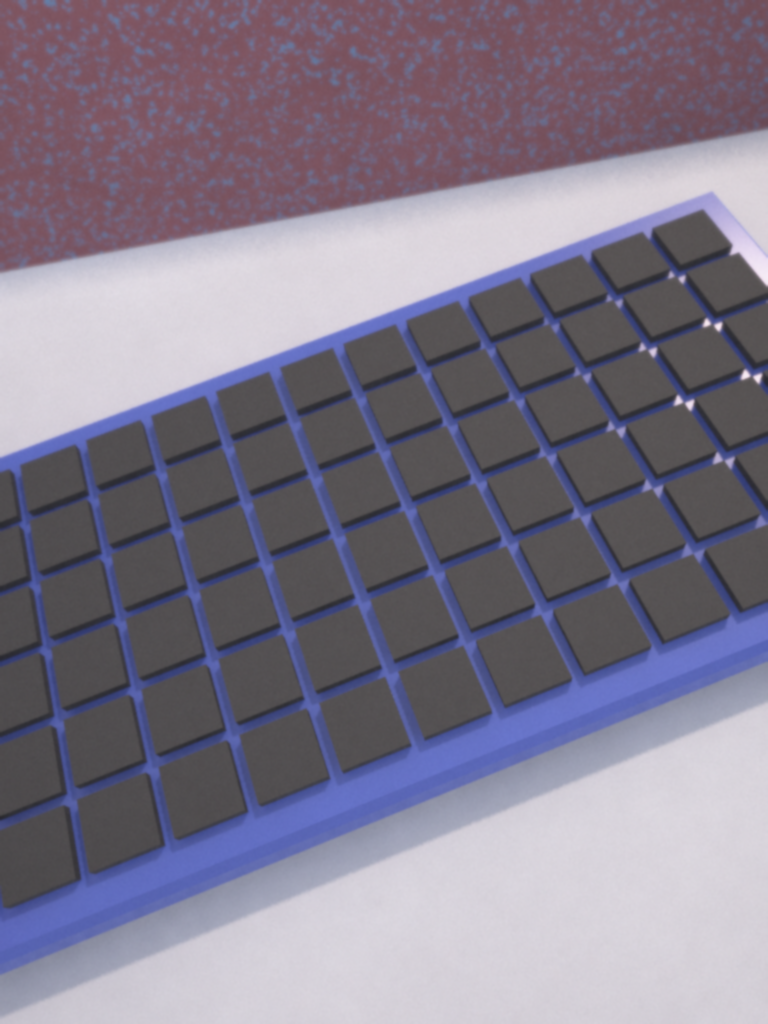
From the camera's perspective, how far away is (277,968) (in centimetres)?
18.3

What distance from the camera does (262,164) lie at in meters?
0.411

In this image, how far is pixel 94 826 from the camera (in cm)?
18.5

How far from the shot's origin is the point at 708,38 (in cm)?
38.1

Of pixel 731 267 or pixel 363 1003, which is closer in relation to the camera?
pixel 363 1003

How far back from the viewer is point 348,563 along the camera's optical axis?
0.211 meters

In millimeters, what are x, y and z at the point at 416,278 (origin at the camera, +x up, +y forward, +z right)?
(74, 271, 10)

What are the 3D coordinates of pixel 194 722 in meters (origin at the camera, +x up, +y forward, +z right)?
(-0.048, 0.193, -0.043)

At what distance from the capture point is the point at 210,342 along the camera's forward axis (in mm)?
270

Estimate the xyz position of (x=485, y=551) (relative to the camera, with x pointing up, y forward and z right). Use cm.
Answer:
(-1.0, 20.7, 2.5)

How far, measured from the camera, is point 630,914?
179 mm

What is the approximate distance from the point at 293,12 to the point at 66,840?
32.3 cm

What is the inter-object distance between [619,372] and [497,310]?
3.9 cm

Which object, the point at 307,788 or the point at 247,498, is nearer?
the point at 307,788

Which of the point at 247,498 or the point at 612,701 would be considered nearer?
the point at 612,701

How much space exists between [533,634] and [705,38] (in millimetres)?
322

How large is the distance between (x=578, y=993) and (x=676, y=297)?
0.171 meters

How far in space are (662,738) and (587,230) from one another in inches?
6.30

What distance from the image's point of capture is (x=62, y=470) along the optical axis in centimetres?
23.2

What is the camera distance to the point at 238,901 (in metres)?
0.190

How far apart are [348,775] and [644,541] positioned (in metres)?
0.086
